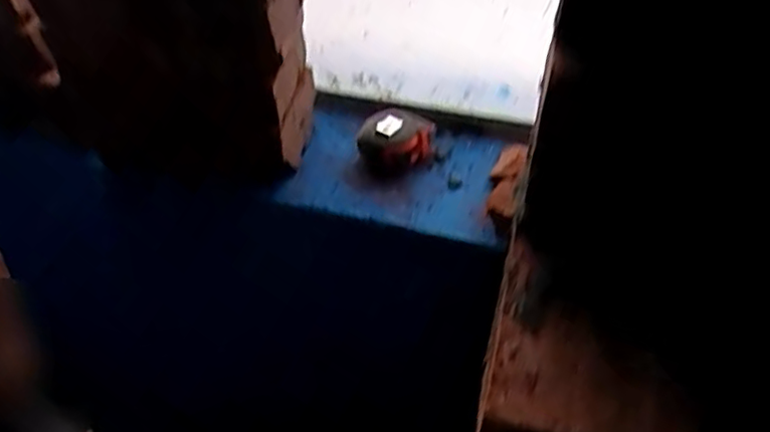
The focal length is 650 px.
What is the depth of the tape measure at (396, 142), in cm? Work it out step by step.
Edges: (356, 137), (434, 137)
Actual span ≈ 8.5 cm
Span in the image = 434 - 356 = 78 px
Depth = focal length · actual span / span in the image = 650 · 8.5 / 78 = 70.8 cm
